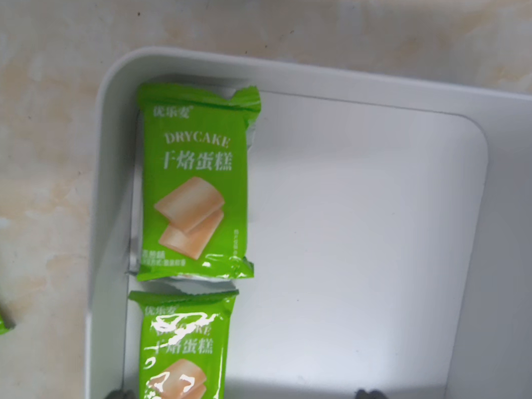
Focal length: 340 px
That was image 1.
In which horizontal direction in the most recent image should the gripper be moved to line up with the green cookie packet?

Left

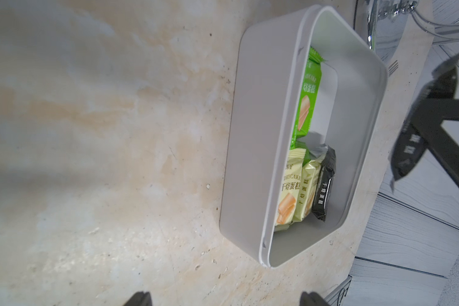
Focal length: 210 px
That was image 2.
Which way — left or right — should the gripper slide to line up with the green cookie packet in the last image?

Right

